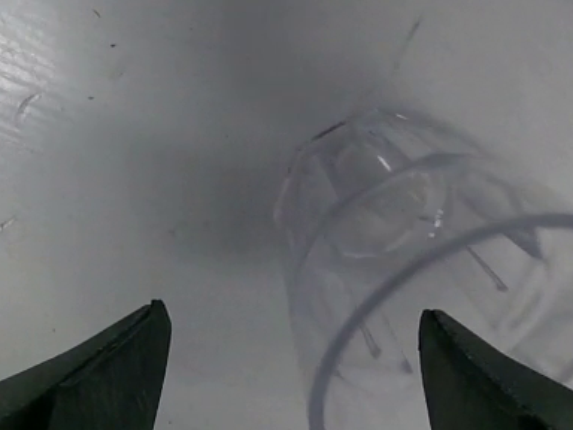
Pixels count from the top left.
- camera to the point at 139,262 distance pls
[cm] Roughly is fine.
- About 20 cm
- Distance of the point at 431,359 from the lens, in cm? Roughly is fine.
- About 13 cm
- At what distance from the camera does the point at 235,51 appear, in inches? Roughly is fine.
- About 7 in
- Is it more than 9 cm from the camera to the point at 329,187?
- Yep
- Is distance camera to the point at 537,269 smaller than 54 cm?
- Yep
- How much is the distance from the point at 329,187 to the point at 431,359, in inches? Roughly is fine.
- About 3 in
